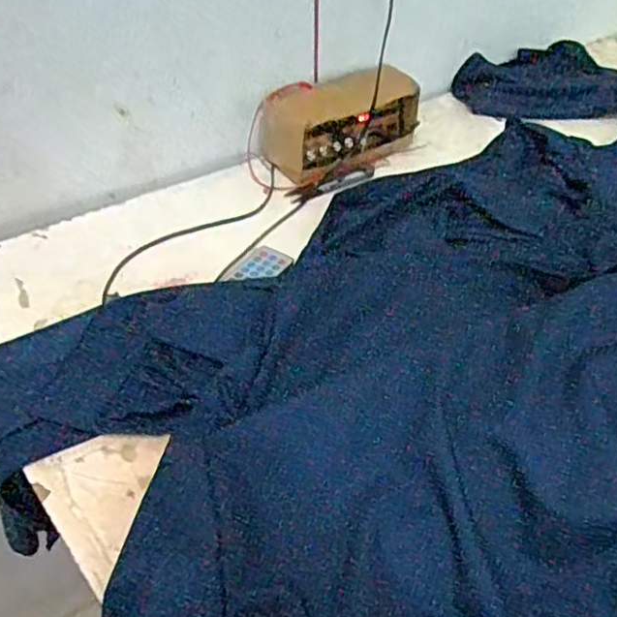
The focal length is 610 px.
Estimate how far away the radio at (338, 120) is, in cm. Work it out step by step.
Edges: (258, 151), (419, 101)
Actual span ≈ 19.9 cm
Span in pixels = √((419 - 258)² + (151 - 101)²) = 169 px
Distance = focal length · actual span / span in pixels = 610 · 19.9 / 169 = 71.8 cm
